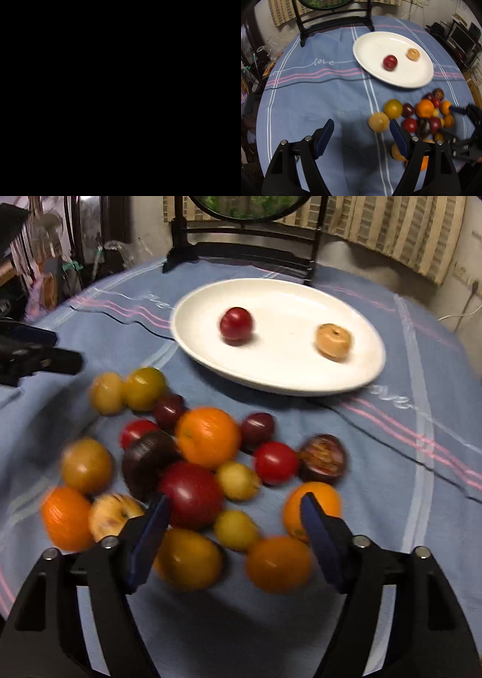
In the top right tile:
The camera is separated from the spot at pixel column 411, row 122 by 153 mm.
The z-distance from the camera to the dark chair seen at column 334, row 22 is 330 mm.
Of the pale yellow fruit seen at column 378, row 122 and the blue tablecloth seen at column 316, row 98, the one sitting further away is the blue tablecloth.
